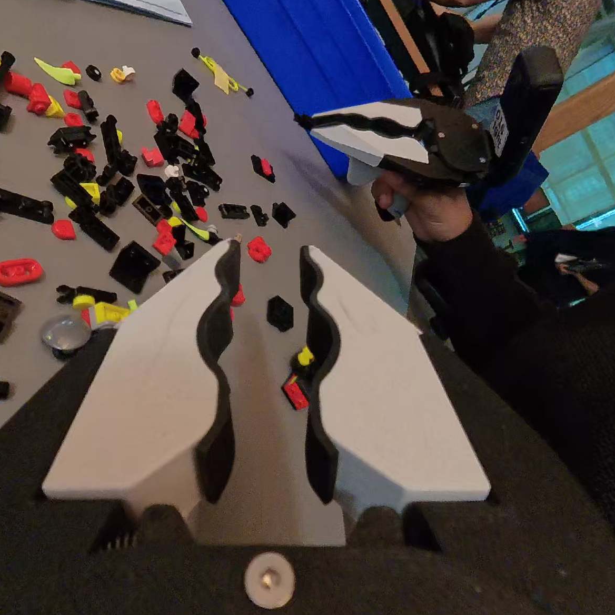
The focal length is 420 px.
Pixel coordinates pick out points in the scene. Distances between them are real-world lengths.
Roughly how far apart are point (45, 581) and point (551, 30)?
7.334 feet

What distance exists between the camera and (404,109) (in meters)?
0.383

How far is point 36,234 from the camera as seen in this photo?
0.156 meters

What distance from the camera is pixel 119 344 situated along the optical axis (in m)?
0.089

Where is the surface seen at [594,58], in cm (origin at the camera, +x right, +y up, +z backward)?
(309.7, 272.9, -477.2)

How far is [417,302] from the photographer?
23.88 inches

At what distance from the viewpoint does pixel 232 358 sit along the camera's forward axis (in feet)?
0.733

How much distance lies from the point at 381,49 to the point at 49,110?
0.543 meters

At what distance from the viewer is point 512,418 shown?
79 mm

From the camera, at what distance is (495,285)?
480mm

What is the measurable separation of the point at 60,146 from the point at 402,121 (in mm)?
292

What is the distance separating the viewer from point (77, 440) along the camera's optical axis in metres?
0.069

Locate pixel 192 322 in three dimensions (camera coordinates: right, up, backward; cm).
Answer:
(-2.7, -0.3, -9.6)

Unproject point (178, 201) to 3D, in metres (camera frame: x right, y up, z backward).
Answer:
(-0.073, 0.060, -0.231)

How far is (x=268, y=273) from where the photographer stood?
0.949ft
